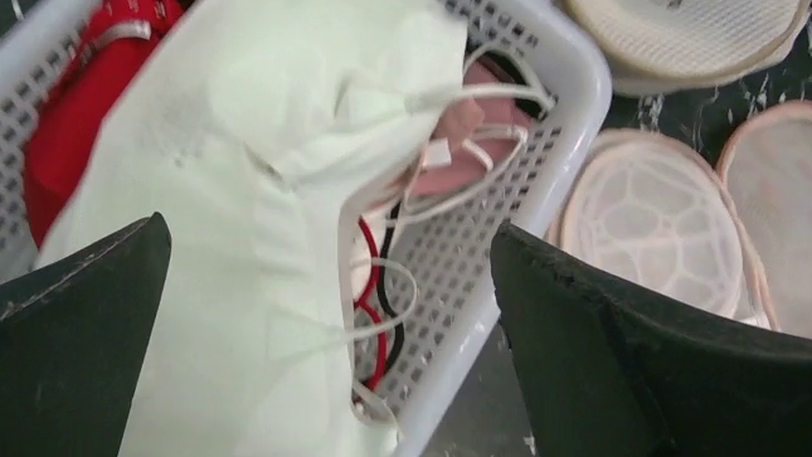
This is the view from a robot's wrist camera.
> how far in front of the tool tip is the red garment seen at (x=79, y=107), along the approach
~93 mm
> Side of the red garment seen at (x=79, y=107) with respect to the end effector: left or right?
left
